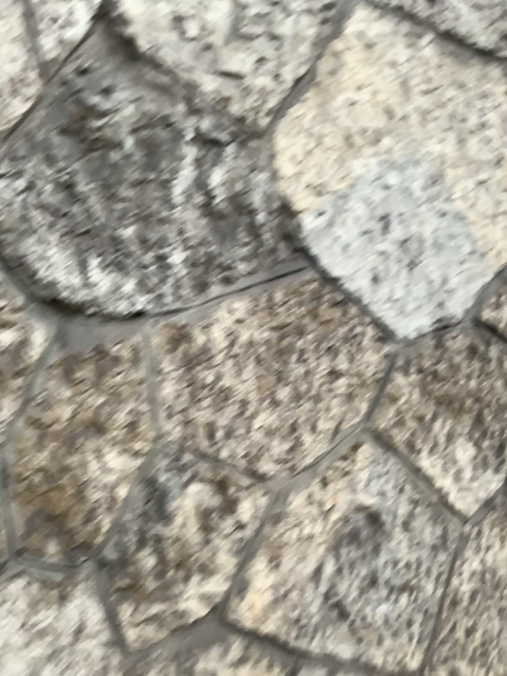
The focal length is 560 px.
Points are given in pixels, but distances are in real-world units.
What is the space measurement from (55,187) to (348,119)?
53cm

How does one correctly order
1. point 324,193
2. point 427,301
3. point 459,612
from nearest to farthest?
point 324,193, point 427,301, point 459,612

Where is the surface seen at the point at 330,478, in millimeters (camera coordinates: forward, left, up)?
(1062, -149, -282)

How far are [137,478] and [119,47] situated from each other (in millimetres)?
724

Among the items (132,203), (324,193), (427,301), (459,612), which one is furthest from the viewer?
(459,612)

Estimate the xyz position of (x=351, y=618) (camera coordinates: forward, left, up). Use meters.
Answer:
(1.11, -0.20, -0.57)

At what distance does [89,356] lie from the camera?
931 mm

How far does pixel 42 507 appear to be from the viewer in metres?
0.93

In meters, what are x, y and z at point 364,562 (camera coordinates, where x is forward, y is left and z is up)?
(1.11, -0.22, -0.46)

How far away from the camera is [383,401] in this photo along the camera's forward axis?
1.08 meters

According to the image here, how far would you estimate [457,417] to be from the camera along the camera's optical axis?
1.13 m

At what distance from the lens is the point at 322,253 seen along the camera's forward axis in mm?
1028

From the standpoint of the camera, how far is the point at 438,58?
3.48 ft

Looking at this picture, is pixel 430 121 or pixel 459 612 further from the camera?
pixel 459 612

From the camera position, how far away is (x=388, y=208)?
1056 mm

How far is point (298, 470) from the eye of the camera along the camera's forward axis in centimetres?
104

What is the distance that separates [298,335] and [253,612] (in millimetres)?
529

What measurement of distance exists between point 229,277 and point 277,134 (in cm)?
27

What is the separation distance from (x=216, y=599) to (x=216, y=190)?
0.74m

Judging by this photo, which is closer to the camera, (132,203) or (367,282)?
(132,203)

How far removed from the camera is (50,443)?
92cm

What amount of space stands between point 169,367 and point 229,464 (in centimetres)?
21

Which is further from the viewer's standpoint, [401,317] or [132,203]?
[401,317]
